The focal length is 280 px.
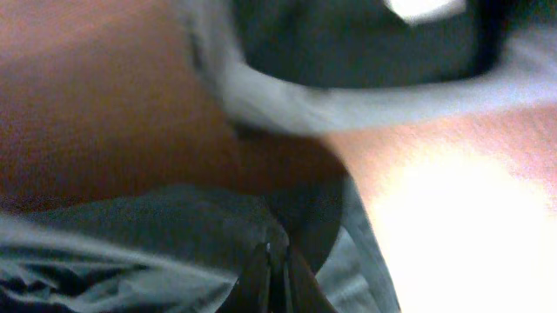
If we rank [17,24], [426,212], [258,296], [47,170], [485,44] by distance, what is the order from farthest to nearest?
[47,170] → [17,24] → [426,212] → [485,44] → [258,296]

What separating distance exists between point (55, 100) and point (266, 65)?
0.233m

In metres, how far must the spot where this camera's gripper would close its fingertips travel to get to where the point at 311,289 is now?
0.034

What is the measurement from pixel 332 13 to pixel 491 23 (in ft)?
0.265

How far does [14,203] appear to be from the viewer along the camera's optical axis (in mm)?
325

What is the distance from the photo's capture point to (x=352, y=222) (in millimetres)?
238

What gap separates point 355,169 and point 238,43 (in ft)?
0.430

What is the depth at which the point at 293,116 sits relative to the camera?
19.5 cm

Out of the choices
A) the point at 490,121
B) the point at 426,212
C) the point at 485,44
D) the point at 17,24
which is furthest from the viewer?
the point at 17,24

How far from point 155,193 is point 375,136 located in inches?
8.14

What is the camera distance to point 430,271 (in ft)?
0.779

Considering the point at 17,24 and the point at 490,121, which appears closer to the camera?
the point at 490,121

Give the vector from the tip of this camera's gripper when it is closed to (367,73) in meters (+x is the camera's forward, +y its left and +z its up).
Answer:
(0.069, -0.054, 0.083)

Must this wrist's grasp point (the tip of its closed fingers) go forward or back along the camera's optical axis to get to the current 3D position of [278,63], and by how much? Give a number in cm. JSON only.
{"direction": "forward", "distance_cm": 7.3}

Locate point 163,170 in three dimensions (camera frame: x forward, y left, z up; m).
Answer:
(0.268, 0.107, -0.014)

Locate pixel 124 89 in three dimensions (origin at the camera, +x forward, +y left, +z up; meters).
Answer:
(0.253, 0.137, 0.060)

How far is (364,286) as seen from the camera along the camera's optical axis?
250mm

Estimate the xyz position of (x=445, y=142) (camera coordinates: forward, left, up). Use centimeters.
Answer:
(20.7, -12.5, 1.0)

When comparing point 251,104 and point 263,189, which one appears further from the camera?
point 263,189

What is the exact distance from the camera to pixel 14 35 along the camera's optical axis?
0.861ft

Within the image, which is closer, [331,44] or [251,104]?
[331,44]

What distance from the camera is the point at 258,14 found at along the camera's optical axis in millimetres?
152

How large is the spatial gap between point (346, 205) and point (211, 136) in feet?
0.428

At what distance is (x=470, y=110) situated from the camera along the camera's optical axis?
179mm

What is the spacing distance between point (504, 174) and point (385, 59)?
0.134m

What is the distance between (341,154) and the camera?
226 mm

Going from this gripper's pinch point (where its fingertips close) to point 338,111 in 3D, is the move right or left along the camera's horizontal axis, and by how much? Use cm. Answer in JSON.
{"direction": "right", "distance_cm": 4.2}
